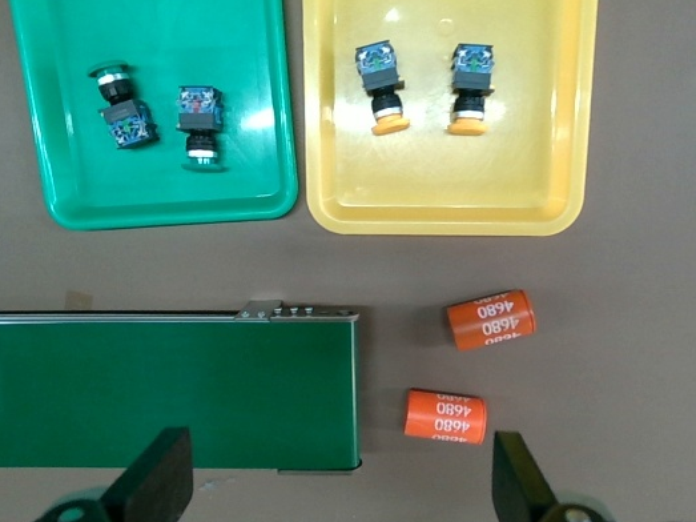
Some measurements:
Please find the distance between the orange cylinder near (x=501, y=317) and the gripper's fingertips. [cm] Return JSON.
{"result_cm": 36.3}

